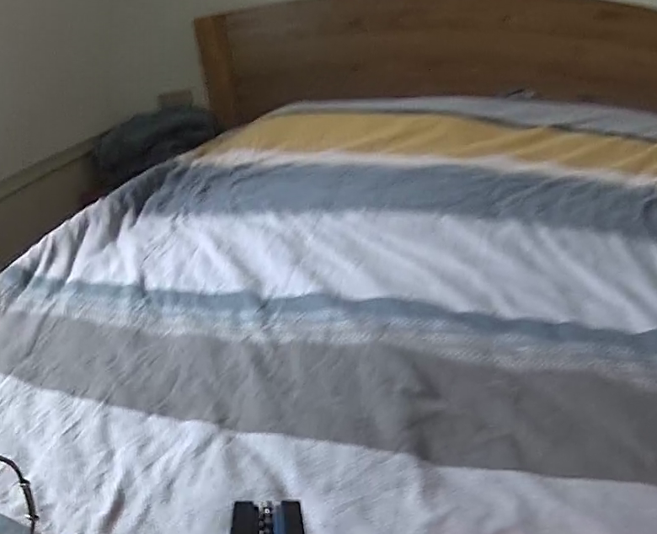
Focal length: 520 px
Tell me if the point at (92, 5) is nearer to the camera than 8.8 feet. Yes.
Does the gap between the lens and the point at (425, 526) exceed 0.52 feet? Yes.
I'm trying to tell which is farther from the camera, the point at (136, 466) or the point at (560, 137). point at (560, 137)
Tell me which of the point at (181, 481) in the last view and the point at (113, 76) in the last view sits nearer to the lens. point at (181, 481) in the last view
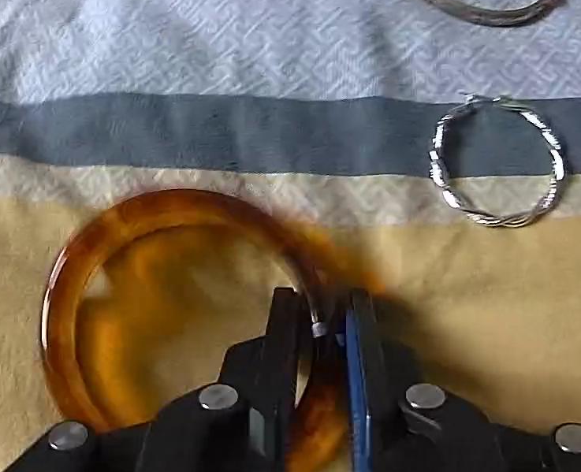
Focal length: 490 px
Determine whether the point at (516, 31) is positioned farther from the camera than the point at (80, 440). Yes.
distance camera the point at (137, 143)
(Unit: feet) 0.4
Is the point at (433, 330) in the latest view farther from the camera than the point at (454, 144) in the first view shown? No.
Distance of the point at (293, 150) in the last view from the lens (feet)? 0.4
